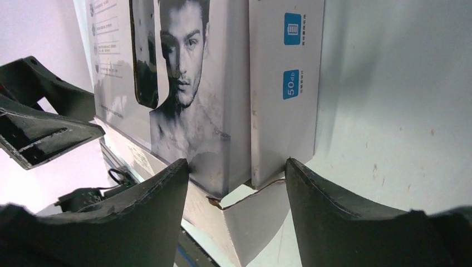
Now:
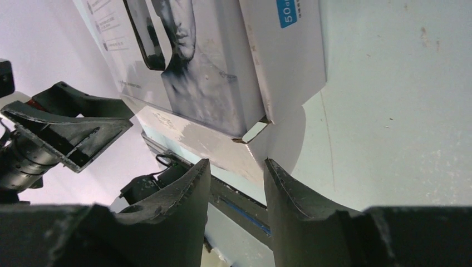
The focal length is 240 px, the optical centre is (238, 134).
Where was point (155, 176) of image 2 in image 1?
[101, 191]
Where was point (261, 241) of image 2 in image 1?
out of view
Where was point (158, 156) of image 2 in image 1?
[111, 170]
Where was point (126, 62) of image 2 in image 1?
[114, 89]
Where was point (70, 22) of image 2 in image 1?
[61, 11]
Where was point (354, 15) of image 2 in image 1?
[329, 129]
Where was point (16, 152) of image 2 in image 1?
out of view
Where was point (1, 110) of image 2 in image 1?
out of view
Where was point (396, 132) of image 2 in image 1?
hidden
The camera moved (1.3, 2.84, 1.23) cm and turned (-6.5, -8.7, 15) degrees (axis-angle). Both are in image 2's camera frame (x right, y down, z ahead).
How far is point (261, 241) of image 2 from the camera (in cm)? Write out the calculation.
Match in image 1: out of view, so can't triangulate
Estimated depth ≈ 45.5 cm
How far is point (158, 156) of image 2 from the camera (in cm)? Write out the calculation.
Match in image 1: (111, 170)
Lens distortion: small
With the camera's turn undone = (111, 170) rotated by (6.5, 8.7, -15) degrees = (165, 166)
Parallax in y = 166 - 156 = 10 px
Pixels from centre = 166 - 134 = 32 px
Depth = (focal length · move down - pixels from centre · move ahead) / parallax = (240 · 2.84 - 32 · 1.23) / 10 = (681.6 - 39.36) / 10 = 642.24 / 10 = 64.2 cm
